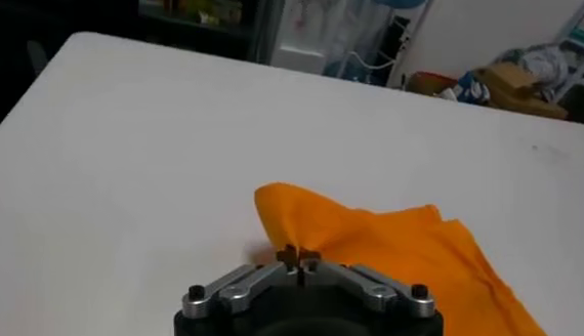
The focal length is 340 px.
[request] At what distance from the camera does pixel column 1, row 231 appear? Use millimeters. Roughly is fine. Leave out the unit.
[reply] 251
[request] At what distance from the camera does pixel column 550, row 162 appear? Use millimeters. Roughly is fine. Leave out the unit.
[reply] 648
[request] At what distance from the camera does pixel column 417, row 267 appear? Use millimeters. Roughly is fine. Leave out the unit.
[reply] 308
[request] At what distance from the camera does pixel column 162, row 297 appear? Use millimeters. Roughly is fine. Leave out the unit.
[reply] 248
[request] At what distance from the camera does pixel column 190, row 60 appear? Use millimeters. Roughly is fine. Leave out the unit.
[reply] 555
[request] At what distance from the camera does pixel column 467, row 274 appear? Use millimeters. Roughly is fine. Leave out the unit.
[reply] 327
